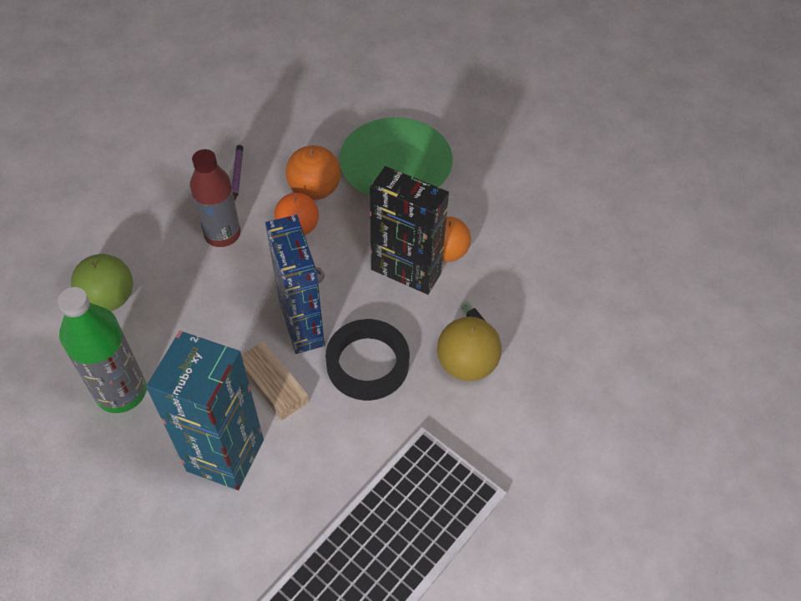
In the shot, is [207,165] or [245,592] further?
[207,165]

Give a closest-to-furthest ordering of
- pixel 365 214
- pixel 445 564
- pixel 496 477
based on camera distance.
pixel 445 564, pixel 496 477, pixel 365 214

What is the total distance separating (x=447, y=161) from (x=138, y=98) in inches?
20.10

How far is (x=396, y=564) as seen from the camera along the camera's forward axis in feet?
3.150

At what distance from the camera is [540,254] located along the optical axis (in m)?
1.225

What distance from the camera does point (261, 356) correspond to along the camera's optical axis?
110.0 cm

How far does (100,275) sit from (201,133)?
0.337m

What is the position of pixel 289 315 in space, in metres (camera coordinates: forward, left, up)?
(1.048, 0.135, -0.018)

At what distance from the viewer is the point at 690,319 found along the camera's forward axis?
1.169 m

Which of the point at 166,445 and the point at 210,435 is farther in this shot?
the point at 166,445

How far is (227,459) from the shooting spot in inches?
37.23

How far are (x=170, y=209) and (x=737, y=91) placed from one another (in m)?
0.925

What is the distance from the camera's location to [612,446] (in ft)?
3.486

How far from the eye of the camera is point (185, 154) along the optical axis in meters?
1.319

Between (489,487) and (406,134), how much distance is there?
0.582 meters

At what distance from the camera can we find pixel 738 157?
1.337 m

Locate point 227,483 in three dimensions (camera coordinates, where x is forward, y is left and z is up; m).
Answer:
(1.015, 0.203, -0.215)
